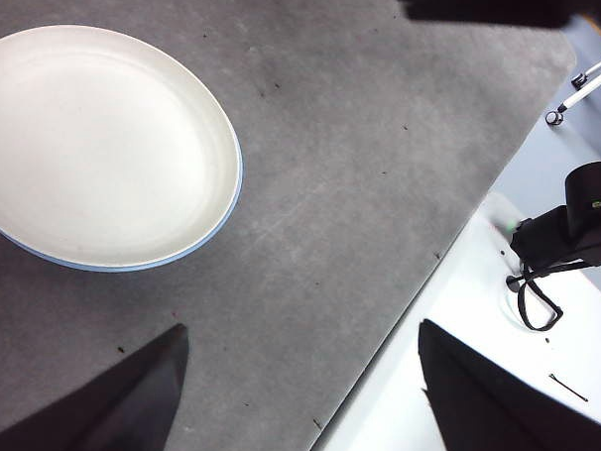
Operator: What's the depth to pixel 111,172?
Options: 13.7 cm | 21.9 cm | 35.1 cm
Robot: 35.1 cm
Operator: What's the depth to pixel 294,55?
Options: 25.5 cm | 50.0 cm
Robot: 50.0 cm
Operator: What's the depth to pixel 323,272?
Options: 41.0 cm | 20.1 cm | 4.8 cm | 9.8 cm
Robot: 41.0 cm
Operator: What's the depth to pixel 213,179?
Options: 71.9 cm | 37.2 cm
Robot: 37.2 cm
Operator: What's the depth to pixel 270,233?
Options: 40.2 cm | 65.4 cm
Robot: 40.2 cm
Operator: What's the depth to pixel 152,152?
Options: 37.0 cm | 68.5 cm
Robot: 37.0 cm
